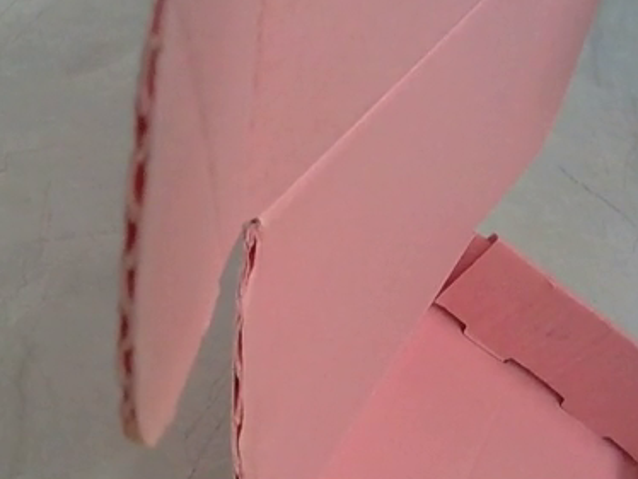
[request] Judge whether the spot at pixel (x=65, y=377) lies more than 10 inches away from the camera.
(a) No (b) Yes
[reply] a
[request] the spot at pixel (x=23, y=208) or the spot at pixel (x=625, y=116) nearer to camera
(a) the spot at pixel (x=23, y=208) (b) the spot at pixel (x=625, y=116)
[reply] a
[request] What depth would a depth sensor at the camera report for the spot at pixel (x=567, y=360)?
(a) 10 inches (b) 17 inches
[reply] a
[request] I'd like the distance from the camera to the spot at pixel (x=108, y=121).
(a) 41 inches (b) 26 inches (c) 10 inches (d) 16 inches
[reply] c
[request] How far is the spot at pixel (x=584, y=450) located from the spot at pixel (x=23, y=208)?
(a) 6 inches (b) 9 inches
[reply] b
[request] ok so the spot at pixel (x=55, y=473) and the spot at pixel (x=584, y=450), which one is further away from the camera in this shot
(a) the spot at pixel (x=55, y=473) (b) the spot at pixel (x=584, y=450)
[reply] b
